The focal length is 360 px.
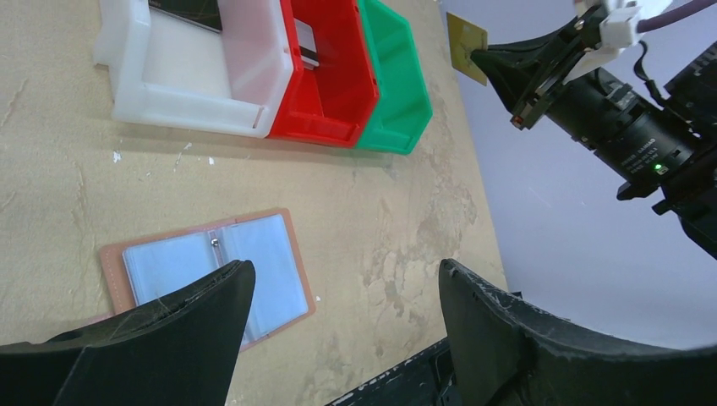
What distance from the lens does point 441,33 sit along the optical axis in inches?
32.49

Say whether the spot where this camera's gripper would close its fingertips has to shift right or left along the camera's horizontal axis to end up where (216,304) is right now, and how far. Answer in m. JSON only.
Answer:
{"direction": "left", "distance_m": 0.036}

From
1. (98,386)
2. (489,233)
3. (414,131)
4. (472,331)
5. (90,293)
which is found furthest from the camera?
(489,233)

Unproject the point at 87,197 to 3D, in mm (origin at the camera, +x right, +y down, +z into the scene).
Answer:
(-180, -6, 235)

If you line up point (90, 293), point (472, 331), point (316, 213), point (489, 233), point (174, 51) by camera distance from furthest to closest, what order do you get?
point (489, 233)
point (316, 213)
point (174, 51)
point (90, 293)
point (472, 331)

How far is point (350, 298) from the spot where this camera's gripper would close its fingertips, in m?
0.26

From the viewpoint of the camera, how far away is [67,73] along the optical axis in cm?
24.3

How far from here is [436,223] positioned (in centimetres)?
58.4

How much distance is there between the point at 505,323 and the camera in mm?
82

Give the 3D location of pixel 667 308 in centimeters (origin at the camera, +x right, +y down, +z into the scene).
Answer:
(50.9, 17.0, 60.2)

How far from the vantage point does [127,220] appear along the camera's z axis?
0.819 ft

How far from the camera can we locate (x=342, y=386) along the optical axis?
1.172 ft

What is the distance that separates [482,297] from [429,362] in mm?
414

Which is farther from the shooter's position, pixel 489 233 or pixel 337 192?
pixel 489 233

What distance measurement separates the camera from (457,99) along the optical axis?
0.80 m

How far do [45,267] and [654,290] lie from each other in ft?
2.62

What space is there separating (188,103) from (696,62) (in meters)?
0.37

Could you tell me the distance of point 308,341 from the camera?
1.115 ft

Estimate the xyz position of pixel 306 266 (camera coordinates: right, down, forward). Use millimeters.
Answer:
(-57, 60, 360)

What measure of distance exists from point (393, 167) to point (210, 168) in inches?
11.02

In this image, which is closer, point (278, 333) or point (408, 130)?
point (278, 333)

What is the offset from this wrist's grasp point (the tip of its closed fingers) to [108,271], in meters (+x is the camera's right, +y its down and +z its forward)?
(-0.156, 0.016, 0.083)

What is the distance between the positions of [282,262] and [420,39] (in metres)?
0.58

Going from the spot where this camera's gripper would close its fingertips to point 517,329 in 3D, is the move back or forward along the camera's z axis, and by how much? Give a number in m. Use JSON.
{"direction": "back", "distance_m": 0.071}

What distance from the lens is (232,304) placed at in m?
0.12

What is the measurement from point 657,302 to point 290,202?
2.116 ft

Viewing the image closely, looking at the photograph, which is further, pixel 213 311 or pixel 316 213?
pixel 316 213
